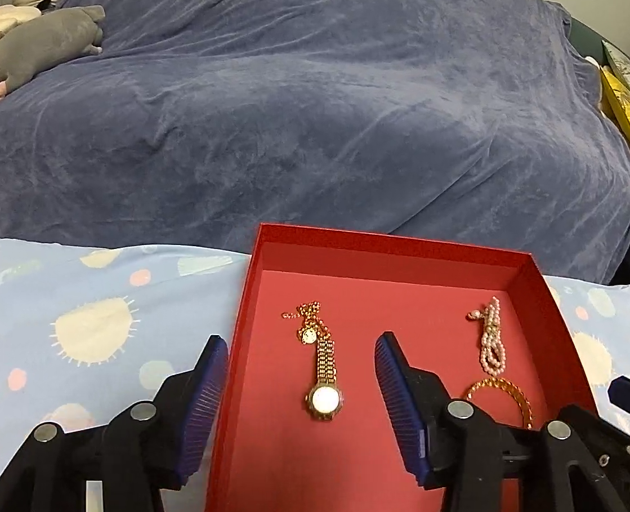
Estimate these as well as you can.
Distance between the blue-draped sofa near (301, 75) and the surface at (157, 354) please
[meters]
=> 0.667 m
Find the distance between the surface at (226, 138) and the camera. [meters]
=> 0.625 m
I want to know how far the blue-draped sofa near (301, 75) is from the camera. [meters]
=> 0.691 m
